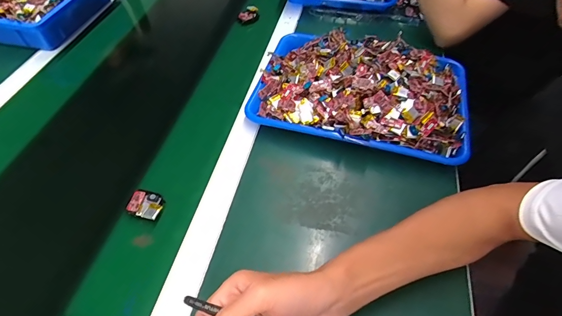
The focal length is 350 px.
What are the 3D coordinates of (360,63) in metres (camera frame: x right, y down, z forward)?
(0.129, -0.154, 0.568)

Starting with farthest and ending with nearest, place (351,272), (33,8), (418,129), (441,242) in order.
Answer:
(33,8)
(418,129)
(441,242)
(351,272)

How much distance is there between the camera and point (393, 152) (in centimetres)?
49.3

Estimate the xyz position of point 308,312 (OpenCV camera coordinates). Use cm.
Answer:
(2.4, 13.5, 30.6)

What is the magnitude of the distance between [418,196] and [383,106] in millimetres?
135

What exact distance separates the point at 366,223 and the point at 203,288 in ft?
0.710

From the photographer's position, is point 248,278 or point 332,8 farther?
point 332,8

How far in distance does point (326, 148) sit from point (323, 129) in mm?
28

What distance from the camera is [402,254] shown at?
347mm

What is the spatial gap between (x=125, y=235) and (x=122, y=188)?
0.424 m

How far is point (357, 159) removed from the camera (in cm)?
50.4

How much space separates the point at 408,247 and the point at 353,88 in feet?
0.817

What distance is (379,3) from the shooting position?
2.398 ft

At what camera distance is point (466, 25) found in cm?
68.1

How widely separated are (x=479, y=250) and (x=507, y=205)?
5.8 cm

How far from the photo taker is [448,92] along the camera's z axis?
21.01 inches

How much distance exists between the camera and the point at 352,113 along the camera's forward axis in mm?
515

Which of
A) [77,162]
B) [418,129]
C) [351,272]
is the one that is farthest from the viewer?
[77,162]

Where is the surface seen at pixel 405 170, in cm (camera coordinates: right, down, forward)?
(17.4, 1.8, 49.1)

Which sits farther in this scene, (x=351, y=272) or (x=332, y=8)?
(x=332, y=8)

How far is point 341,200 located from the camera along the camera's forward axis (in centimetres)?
47.2

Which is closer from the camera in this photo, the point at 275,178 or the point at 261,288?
the point at 261,288

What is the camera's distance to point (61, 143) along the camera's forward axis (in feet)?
2.485
